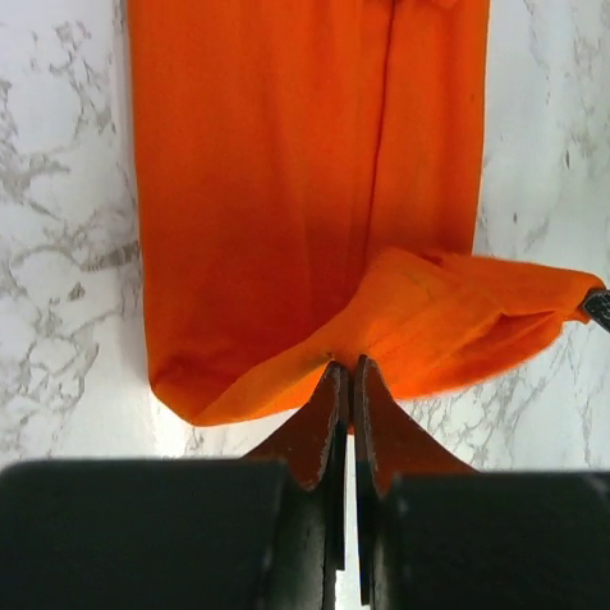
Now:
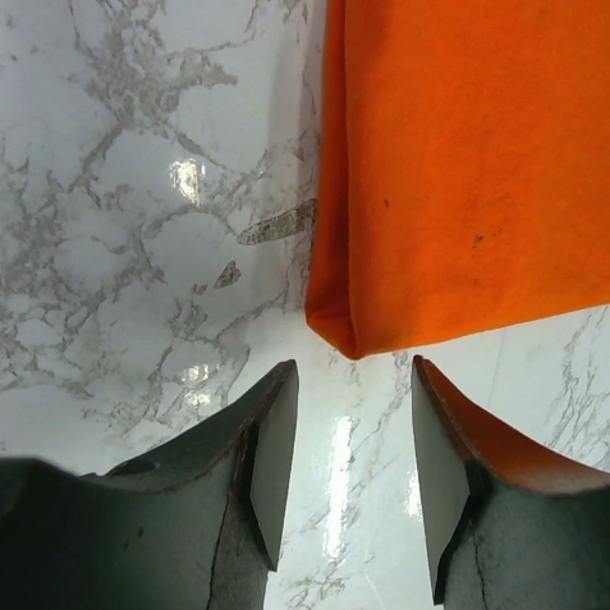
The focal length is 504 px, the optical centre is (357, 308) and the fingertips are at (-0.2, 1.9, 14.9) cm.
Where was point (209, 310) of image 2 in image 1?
[63, 316]
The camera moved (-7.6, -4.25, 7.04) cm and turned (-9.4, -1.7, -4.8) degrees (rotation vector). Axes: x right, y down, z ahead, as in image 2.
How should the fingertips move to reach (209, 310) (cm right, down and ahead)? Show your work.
In image 1: (63, 316)
Lens distortion: small
Without the rotation = (63, 316) rotated by (9.4, 1.7, 4.8) degrees = (82, 209)
Disparity in x = 82 - 209 = -127 px
Pixels from centre = 82 - 357 = -275 px
Depth = (focal length · move right - pixels from centre · move ahead) / disparity = (504 · (-7.6) - (-275) · 7.04) / (-127) = (-3830.4 - (-1936)) / (-127) = -1894.4 / (-127) = 14.9 cm
Right of the camera = (x - centre x) · depth / focal length = (209 - 357) · 14.9 / 504 = -4.4 cm
Down from the camera = (y - centre y) · depth / focal length = (310 - 308) · 14.9 / 504 = 0.1 cm
From the fingertips = (right, down, depth) - fingertips = (-4.4, 0.1, 14.9) - (-0.2, 1.9, 14.9) = (-4.2, -1.8, 0.0) cm
Would closing now pinch that exact spot? maybe
